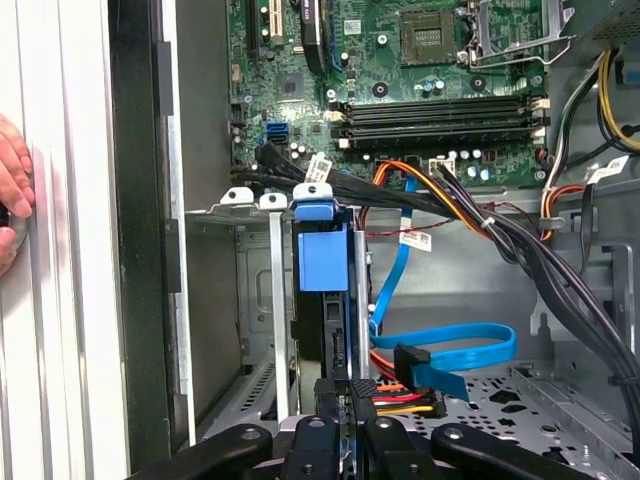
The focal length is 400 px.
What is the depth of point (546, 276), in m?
0.214
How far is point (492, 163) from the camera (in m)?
0.304
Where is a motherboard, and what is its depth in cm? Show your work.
Location: (358, 84)
Edge pixels: (231, 94), (544, 94)
Size in the image = 544 - 231 = 313 px
Real size ≈ 24.3 cm
Depth = focal length × real size / size in the image = 400 × 24.3 / 313 = 31.1 cm
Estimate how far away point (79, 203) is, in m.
0.356
